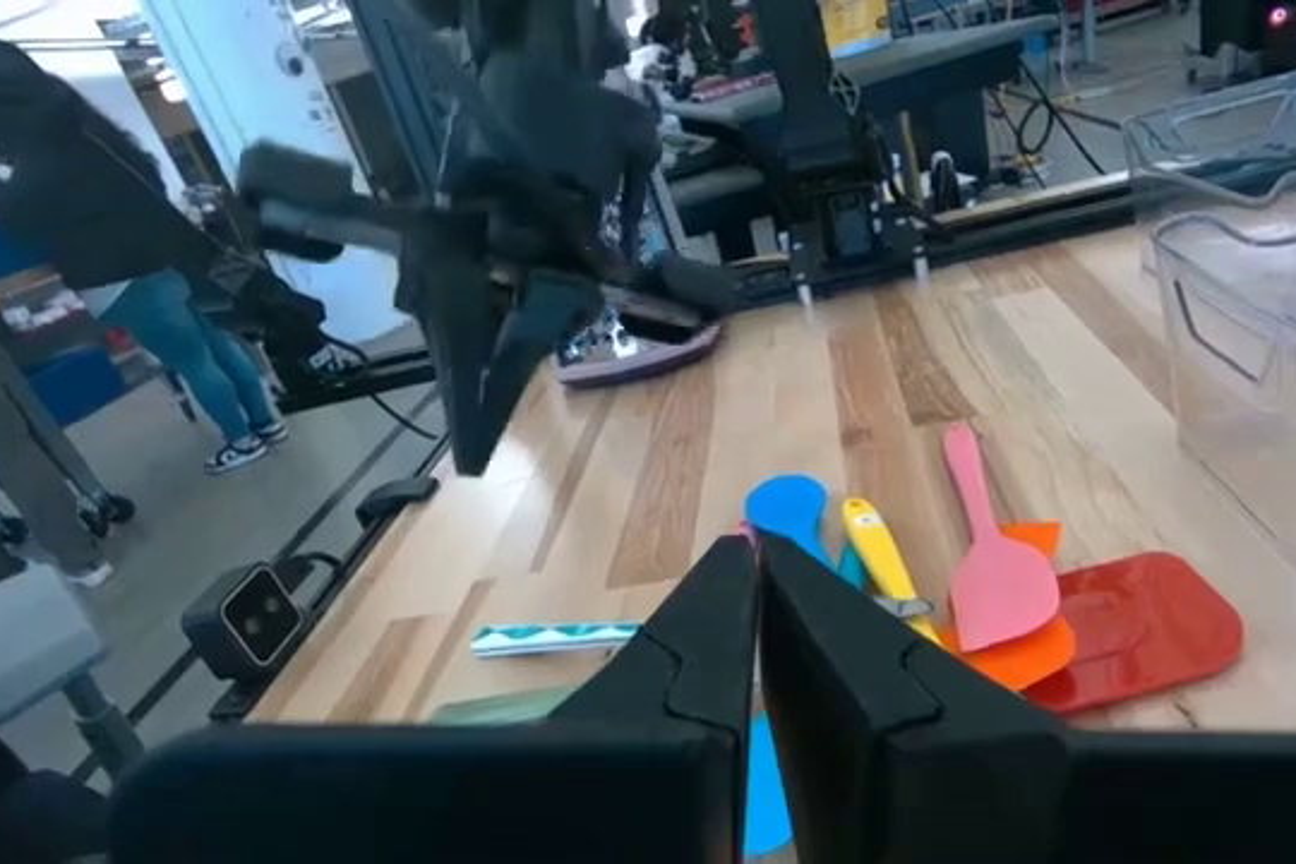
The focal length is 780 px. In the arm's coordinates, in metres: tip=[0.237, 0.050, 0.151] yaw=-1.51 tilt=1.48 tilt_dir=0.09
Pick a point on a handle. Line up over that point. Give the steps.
Handle: pixel (961, 445)
Going straight down, the gripper lands: below the image
Error right in the image ≈ 0.104 m
Error up in the image ≈ 0.302 m
Image right, in the arm's axes = (cos(yaw), sin(yaw)) = (cos(-1.51), sin(-1.51)) = (0.061, -0.998)
Image up, in the arm's axes = (-sin(yaw), cos(yaw)) = (0.998, 0.061)
Move = error right × image right + error up × image up = 0.104 × (0.061, -0.998) + 0.302 × (0.998, 0.061) = (0.308, -0.085) m
New position = tip + move = (0.237, 0.050) + (0.308, -0.085) = (0.545, -0.035) m
Length of the move = √(0.308² + (-0.085)²) = 0.320 m
Lined up before the move (within 0.02 m)? 0.320 ≥ 0.02, so no
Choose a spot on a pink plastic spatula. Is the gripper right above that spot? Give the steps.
Pink plastic spatula: pixel (1004, 586)
Going straight down, the gripper lands: below the image
Error right in the image ≈ 0.077 m
Error up in the image ≈ 0.155 m
Image right, in the arm's axes = (cos(yaw), sin(yaw)) = (cos(-1.51), sin(-1.51)) = (0.061, -0.998)
Image up, in the arm's axes = (-sin(yaw), cos(yaw)) = (0.998, 0.061)
Move = error right × image right + error up × image up = 0.077 × (0.061, -0.998) + 0.155 × (0.998, 0.061) = (0.159, -0.067) m
New position = tip + move = (0.237, 0.050) + (0.159, -0.067) = (0.396, -0.017) m
Length of the move = √(0.159² + (-0.067)²) = 0.173 m
Lined up (within 0.02 m)? 0.173 ≥ 0.02, so no
